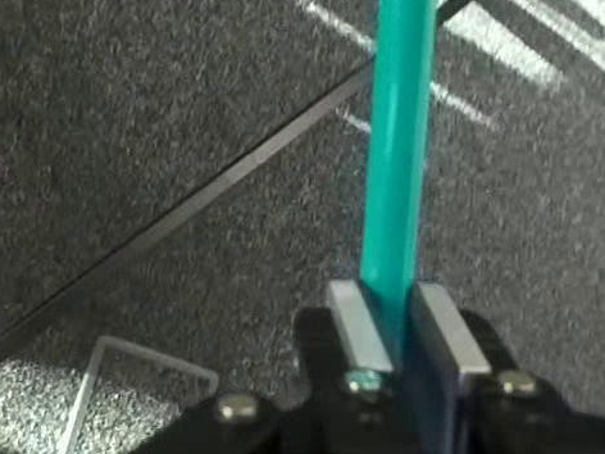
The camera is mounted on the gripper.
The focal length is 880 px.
**What's the distance to pixel (533, 135) from the camera position?
1. 4 ft
2. 2 ft
3. 10 ft
4. 6 ft**
4

**Please tell me whether pixel (287, 63) or pixel (24, 82) is farther from the camera.
1. pixel (24, 82)
2. pixel (287, 63)**
2

**Distance between pixel (514, 117) and pixel (24, 82) please
1. 7 ft
2. 3 ft
3. 11 ft
4. 5 ft**
2

